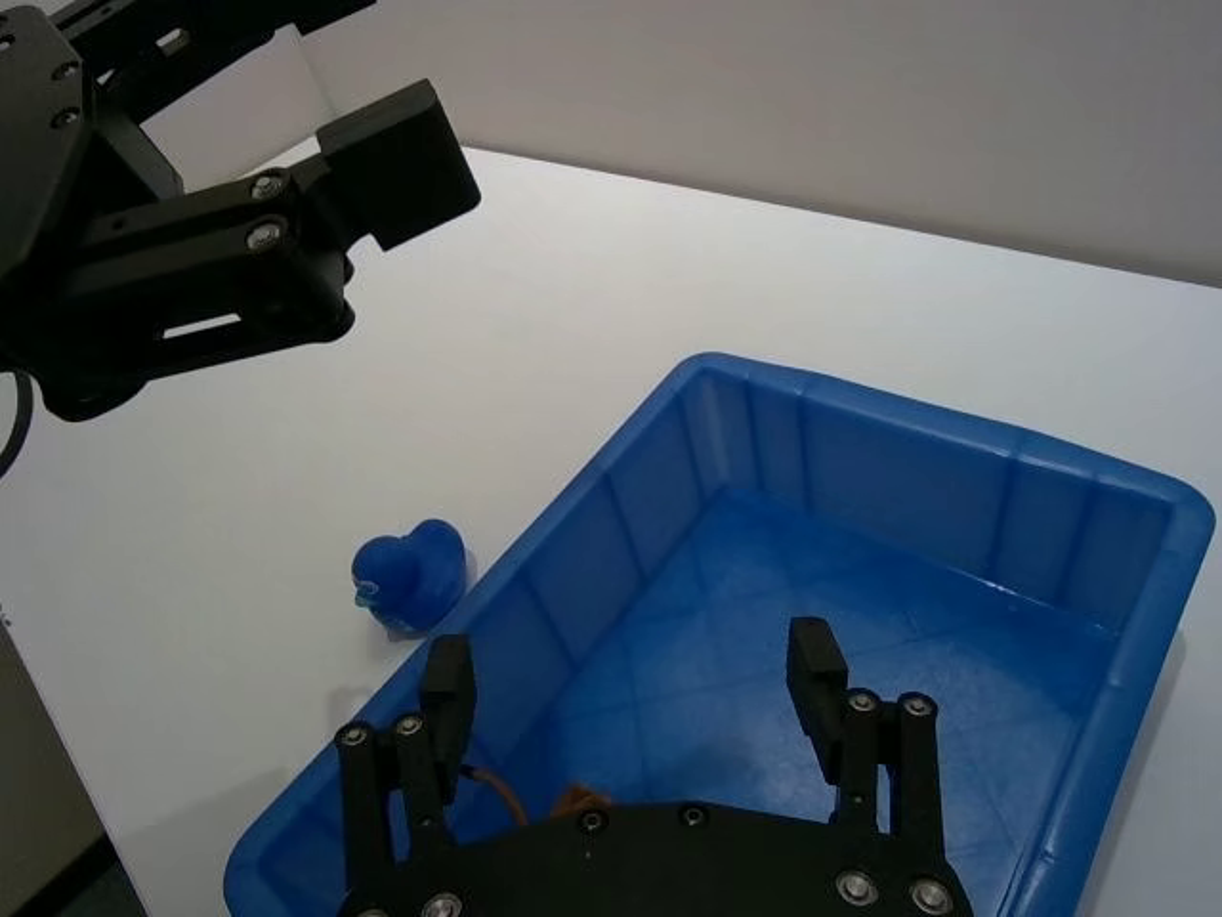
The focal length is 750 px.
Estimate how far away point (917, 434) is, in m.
0.25
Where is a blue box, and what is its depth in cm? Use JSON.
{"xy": [995, 568], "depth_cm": 27.2}
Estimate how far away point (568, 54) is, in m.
0.56
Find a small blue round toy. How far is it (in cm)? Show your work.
Position in the image: (409, 577)
Opposite edges: (356, 599), (465, 561)
Span in the image = sqrt((465 - 356)^2 + (599 - 561)^2) = 115 px
Actual span: about 4.8 cm
Distance = focal length * actual span / span in the image = 750 * 4.8 / 115 = 31.3 cm
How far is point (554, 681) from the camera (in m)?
0.29
